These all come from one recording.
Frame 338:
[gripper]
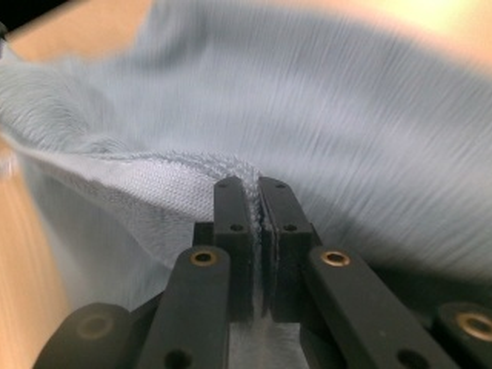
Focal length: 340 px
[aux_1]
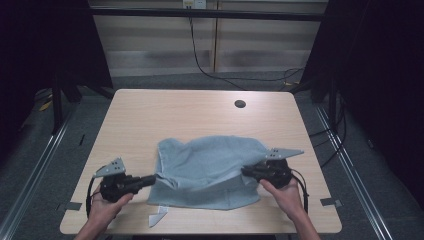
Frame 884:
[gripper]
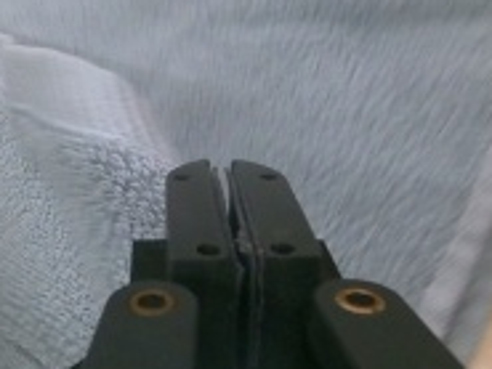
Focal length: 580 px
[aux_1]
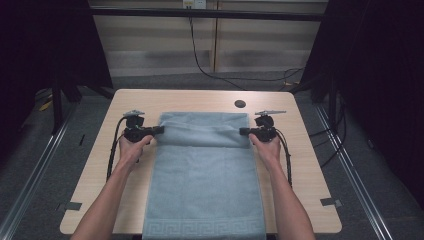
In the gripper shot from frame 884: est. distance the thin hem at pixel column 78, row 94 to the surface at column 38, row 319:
6.6 centimetres
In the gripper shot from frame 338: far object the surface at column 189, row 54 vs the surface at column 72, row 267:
the surface at column 189, row 54
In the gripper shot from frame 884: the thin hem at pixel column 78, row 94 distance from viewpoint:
16.7 centimetres
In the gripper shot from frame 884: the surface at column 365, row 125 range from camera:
15.9 centimetres
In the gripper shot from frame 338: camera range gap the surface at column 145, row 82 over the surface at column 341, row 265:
20.9 centimetres
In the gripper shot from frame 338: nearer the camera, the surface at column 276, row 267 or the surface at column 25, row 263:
the surface at column 276, row 267
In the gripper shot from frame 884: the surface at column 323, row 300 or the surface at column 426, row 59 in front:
the surface at column 323, row 300
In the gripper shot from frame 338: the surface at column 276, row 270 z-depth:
8.1 centimetres
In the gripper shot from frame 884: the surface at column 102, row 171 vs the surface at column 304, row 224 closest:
the surface at column 304, row 224
